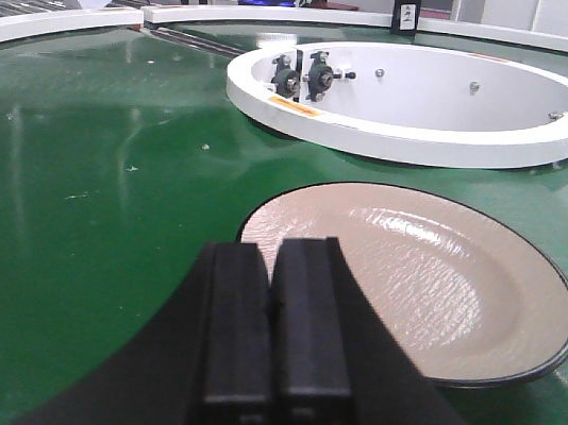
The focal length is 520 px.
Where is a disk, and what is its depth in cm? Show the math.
Position in the image: (418, 277)
Edge pixels: (299, 188), (559, 364)
Span in the image = sqrt((559 - 299)**2 + (364 - 188)**2) = 314 px
Actual span ~ 21.6 cm
Depth = focal length * actual span / span in the image = 520 * 21.6 / 314 = 35.8 cm
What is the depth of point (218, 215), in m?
0.472
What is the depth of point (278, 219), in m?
0.397
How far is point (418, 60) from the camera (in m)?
1.126
